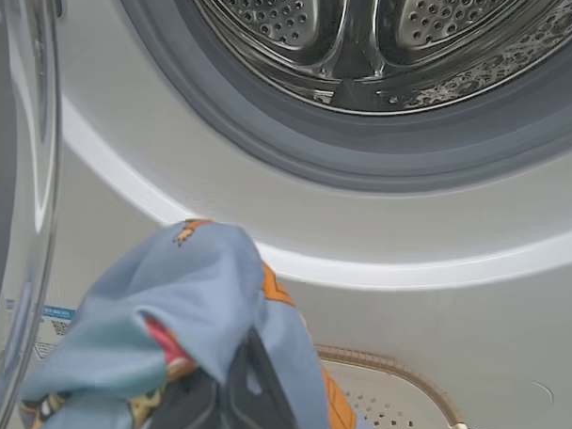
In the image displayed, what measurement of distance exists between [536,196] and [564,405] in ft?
0.868

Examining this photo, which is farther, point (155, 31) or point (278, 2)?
point (278, 2)

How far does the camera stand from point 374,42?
0.578 meters

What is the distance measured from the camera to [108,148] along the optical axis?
30.7 centimetres

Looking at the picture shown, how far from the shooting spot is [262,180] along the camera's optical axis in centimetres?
32.8

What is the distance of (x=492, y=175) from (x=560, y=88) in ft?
0.200

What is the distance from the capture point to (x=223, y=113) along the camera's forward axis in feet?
0.975

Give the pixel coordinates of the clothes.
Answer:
(178, 297)

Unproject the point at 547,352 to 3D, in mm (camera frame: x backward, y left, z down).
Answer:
(-413, -217, 117)

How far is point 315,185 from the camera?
33.0 centimetres

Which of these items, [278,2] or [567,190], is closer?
[567,190]

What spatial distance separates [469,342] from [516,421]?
160mm

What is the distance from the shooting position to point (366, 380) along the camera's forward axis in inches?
16.55

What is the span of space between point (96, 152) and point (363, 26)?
0.385 meters

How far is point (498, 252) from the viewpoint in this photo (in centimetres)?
35.4

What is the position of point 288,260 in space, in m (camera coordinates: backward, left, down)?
(-0.360, -0.001, 0.037)

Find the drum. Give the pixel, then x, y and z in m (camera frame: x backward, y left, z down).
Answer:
(367, 6), at (-0.557, -0.089, -0.233)

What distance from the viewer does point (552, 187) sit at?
12.85 inches

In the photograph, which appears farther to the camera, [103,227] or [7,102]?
[103,227]
